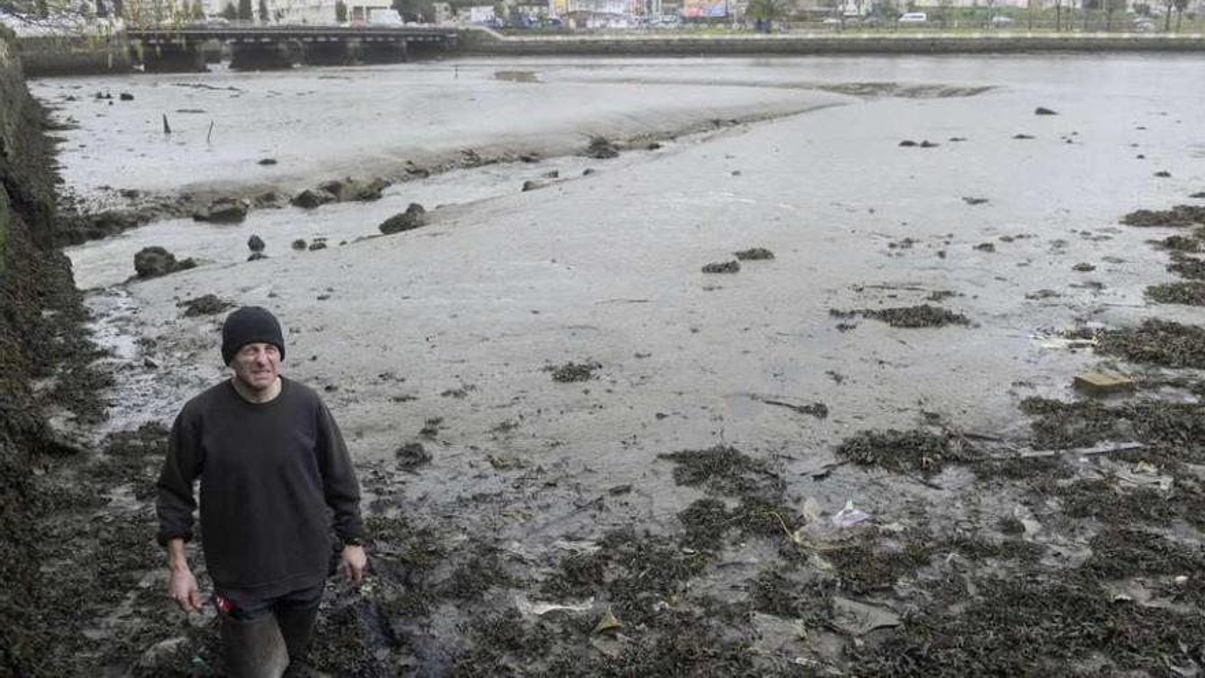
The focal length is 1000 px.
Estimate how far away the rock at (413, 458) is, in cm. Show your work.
Endpoints: (395, 456), (432, 456)
Physical size ≈ 25.3 cm
Apparent size = 432 − 395 = 37 px
Distance = focal length × physical size ÷ apparent size = 1000 × 25.3 ÷ 37 = 683.8 cm
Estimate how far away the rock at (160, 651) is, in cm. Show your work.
Endpoints: (139, 665), (187, 638)
Physical size ≈ 24.9 cm
Apparent size = √((187 − 139)² + (665 − 638)²) = 55 px
Distance = focal length × physical size ÷ apparent size = 1000 × 24.9 ÷ 55 = 452.7 cm
